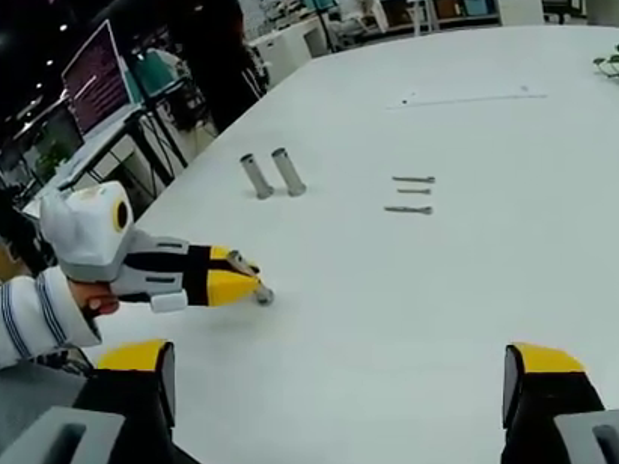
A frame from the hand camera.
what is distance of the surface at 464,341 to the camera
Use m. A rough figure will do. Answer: 0.20 metres
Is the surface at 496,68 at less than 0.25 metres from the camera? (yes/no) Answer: no
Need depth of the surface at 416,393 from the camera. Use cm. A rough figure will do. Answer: 19 centimetres
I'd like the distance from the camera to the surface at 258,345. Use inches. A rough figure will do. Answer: 11 inches
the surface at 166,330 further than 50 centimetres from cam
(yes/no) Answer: no
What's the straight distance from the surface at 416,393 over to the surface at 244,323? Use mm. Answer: 171 millimetres
